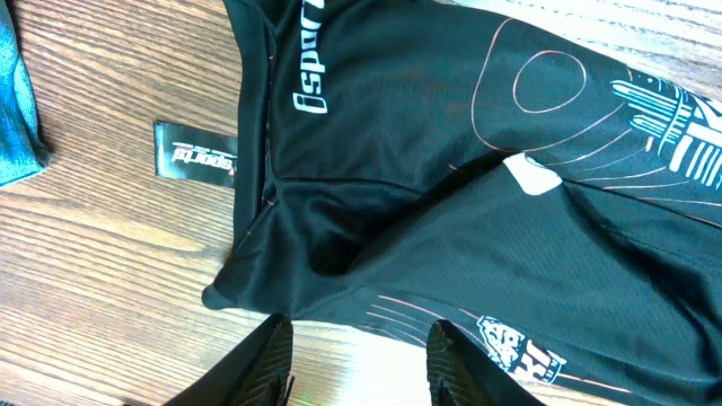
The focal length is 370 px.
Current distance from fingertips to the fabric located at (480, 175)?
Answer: 10.4 cm.
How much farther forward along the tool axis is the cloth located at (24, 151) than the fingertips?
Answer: 10.2 cm.
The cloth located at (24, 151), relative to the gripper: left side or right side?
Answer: Left.
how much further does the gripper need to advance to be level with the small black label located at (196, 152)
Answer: 11.2 cm.
